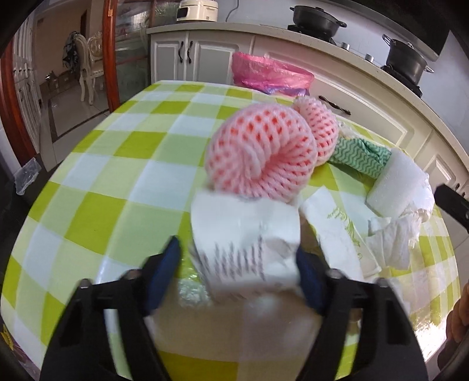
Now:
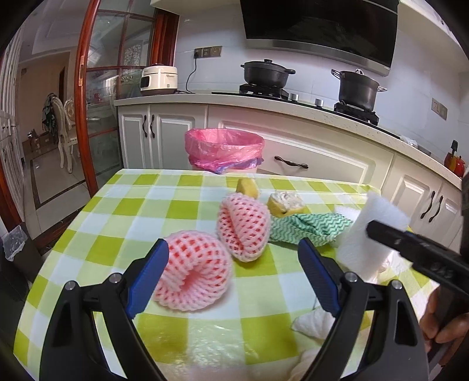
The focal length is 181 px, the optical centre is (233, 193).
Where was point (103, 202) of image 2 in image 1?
[139, 105]
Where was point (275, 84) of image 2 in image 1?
[325, 31]
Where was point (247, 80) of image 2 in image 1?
[296, 22]
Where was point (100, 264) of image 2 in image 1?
[133, 158]
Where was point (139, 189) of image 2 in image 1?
[183, 95]
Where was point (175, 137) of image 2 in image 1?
[214, 64]
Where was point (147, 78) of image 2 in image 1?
[184, 9]
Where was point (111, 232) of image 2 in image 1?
[150, 127]
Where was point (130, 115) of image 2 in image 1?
[165, 42]
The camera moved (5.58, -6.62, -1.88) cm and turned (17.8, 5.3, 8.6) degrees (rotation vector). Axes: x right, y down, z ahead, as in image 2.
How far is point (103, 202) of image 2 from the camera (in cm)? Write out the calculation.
Same point in image 1: (139, 105)
Lens distortion: too large to triangulate
Depth by eye ≈ 31.0 cm
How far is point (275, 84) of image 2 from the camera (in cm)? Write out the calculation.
Same point in image 1: (325, 31)
Lens distortion: too large to triangulate
Depth by eye ≈ 73.1 cm
